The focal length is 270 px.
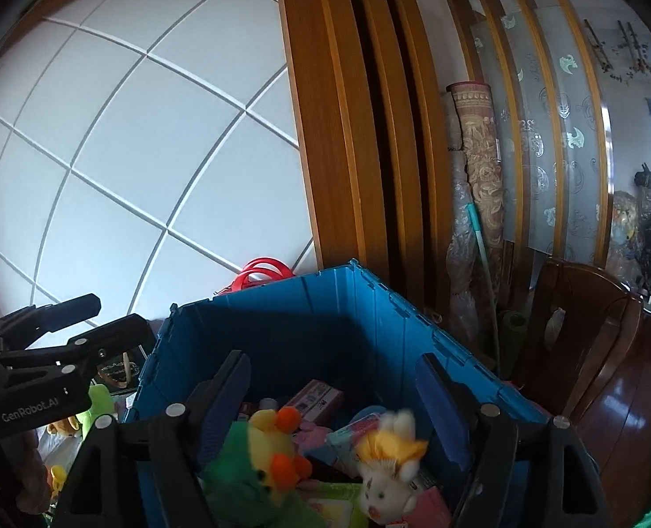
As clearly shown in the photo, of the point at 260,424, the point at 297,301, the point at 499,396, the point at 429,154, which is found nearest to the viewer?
the point at 499,396

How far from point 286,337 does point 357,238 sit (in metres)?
0.38

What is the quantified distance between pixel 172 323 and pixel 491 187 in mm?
1126

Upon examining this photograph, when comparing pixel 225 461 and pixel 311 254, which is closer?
pixel 225 461

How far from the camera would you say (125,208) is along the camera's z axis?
64.0cm

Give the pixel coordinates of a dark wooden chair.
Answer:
(587, 330)

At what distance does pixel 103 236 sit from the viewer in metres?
0.63

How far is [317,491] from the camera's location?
0.25 m

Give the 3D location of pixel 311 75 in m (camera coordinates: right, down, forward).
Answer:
(-0.041, -0.538, 0.634)

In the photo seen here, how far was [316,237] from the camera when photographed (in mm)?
790

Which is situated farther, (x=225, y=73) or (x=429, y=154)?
(x=429, y=154)

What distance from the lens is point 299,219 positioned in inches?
33.63

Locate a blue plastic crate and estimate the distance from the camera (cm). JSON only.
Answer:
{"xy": [331, 308], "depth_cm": 59.5}

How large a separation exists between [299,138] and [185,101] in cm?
37.6

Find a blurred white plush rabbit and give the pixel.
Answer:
[388,471]

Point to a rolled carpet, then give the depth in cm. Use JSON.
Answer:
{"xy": [481, 184], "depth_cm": 90.8}

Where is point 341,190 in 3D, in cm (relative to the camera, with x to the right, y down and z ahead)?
(4.6, -21.3, 76.5)

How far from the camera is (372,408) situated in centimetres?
39.6

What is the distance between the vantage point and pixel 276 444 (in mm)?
240

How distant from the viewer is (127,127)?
0.57 m

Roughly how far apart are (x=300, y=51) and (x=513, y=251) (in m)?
1.21
